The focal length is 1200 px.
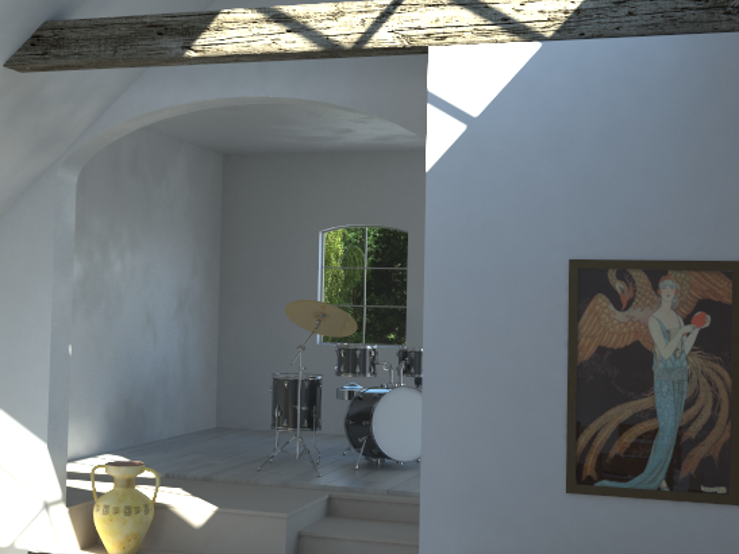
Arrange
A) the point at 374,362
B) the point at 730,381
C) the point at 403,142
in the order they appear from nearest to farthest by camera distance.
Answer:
the point at 730,381
the point at 374,362
the point at 403,142

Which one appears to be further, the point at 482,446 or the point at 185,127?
the point at 185,127

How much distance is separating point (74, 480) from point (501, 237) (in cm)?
481

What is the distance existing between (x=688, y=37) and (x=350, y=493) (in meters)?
4.61

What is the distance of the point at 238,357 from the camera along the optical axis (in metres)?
12.8

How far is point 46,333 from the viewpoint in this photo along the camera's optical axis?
300 inches

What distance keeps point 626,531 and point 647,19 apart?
7.48ft

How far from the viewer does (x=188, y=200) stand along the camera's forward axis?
39.6 ft

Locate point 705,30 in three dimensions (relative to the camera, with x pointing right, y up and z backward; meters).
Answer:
(1.48, 1.09, -5.36)

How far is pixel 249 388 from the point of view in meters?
12.7

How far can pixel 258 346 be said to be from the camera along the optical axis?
41.8ft

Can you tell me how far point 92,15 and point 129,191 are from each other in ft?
14.3

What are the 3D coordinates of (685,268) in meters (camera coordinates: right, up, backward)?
(1.38, 0.04, -5.33)

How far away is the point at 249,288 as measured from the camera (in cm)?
1277

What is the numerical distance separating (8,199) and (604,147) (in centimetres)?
402

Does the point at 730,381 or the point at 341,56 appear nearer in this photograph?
the point at 730,381

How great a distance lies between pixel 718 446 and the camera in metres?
5.28

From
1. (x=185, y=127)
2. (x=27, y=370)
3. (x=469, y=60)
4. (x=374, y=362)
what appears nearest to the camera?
(x=469, y=60)

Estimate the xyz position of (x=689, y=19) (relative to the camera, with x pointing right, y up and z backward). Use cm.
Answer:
(142, 114, -538)

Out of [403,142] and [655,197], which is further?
[403,142]

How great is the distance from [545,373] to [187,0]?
3.27 m

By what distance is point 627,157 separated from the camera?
17.8 feet

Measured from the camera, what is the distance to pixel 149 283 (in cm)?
1123
